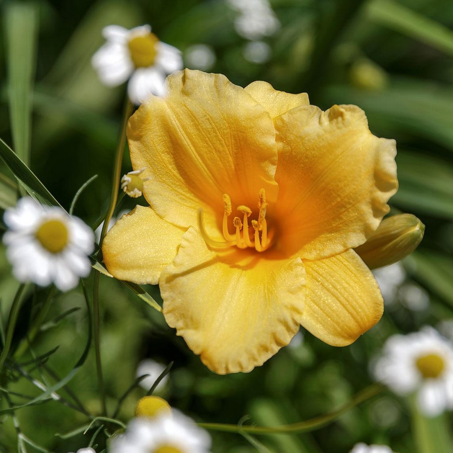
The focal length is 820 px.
Any idea how wide the blurred white daisy @ (136, 61) is (centimetres)? Format: JSON
Answer:
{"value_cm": 2.2}
Any idea how wide the white daisy flower @ (47, 245) is (centimetres)? Format: JSON
Answer:
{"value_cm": 2.4}
Any idea how wide the daylily petal @ (202, 148) is (centimetres)? Format: JSON
Answer:
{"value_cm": 4.1}
